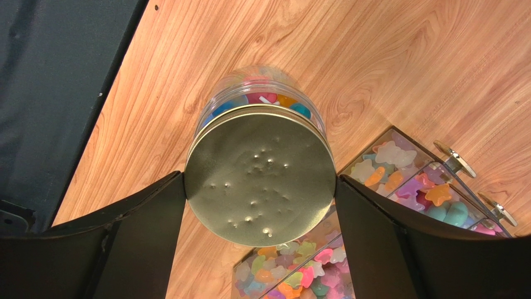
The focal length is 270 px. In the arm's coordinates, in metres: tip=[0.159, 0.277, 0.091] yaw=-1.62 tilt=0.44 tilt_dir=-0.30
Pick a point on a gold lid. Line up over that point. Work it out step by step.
Gold lid: at (262, 150)
Spot straight below the gripper: (261, 179)
Offset right in the picture ≈ 0.001 m
Offset up in the picture ≈ 0.023 m
Picture right, in the arm's axes = (cos(yaw), sin(yaw)) = (cos(-1.62), sin(-1.62)) = (-0.049, -0.999)
Picture up, in the arm's axes = (-sin(yaw), cos(yaw)) = (0.999, -0.049)
Move = offset right · picture right + offset up · picture up = 0.001 · (-0.049, -0.999) + 0.023 · (0.999, -0.049) = (0.023, -0.002) m
Goal = tip + move = (0.159, 0.277) + (0.023, -0.002) = (0.182, 0.275) m
Length of the move = √(0.023² + (-0.002)²) = 0.023 m
Lined up before moving (within 0.02 m)? 0.023 ≥ 0.02, so no
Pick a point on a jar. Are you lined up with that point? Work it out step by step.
Jar: at (239, 80)
Spot straight below the gripper: (261, 179)
Offset right in the picture ≈ -0.007 m
Offset up in the picture ≈ 0.046 m
Picture right, in the arm's axes = (cos(yaw), sin(yaw)) = (cos(-1.62), sin(-1.62)) = (-0.049, -0.999)
Picture up, in the arm's axes = (-sin(yaw), cos(yaw)) = (0.999, -0.049)
Move = offset right · picture right + offset up · picture up = -0.007 · (-0.049, -0.999) + 0.046 · (0.999, -0.049) = (0.046, 0.005) m
Goal = tip + move = (0.159, 0.277) + (0.046, 0.005) = (0.205, 0.282) m
Length of the move = √(0.046² + 0.005²) = 0.046 m
Lined up (within 0.02 m)? 0.046 ≥ 0.02, so no
